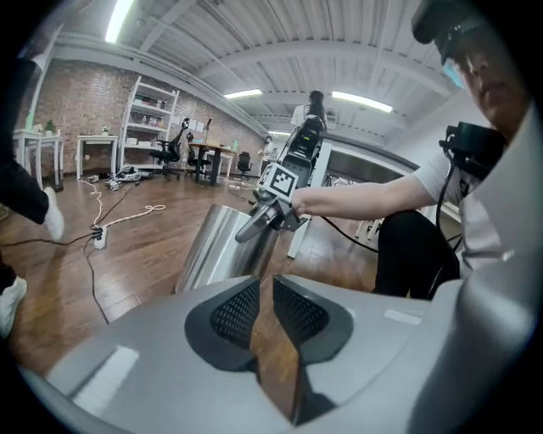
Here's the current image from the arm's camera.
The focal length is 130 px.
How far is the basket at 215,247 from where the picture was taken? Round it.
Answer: 26 centimetres
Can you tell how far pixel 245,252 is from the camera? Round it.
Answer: 27 centimetres
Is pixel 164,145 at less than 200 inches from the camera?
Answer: yes
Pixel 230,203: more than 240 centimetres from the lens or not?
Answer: no
